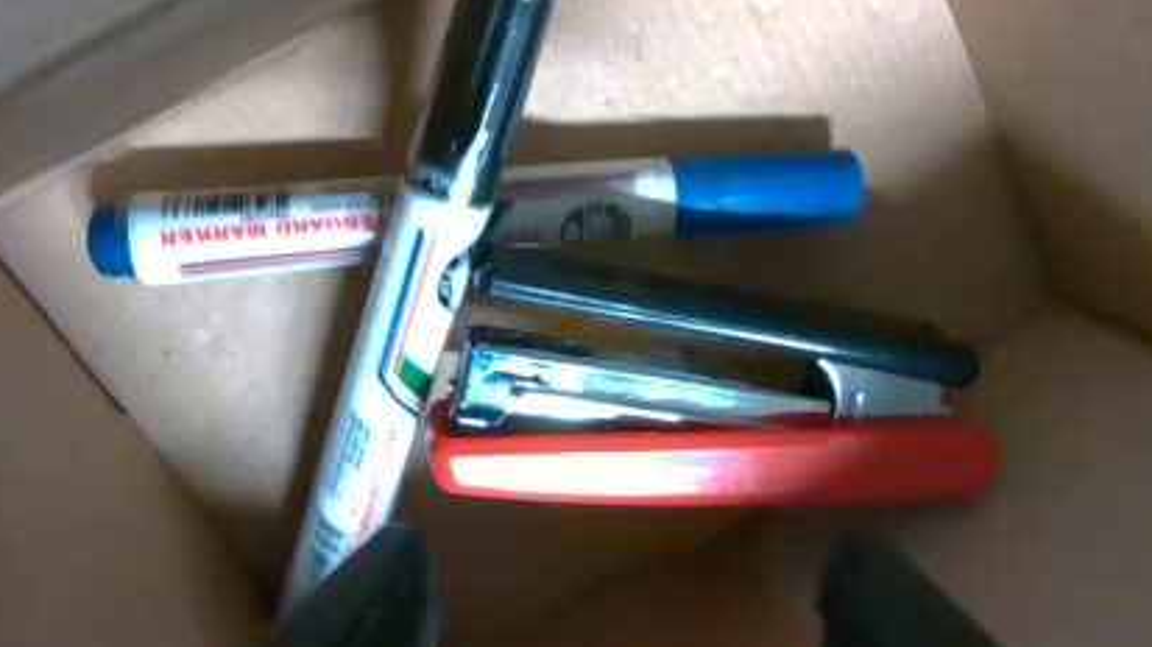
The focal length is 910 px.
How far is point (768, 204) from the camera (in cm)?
16.5
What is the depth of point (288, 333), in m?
0.176
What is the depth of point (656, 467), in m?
0.143
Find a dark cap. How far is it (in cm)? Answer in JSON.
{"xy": [489, 37], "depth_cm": 12.7}
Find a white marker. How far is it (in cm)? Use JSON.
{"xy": [442, 213], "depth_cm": 13.1}
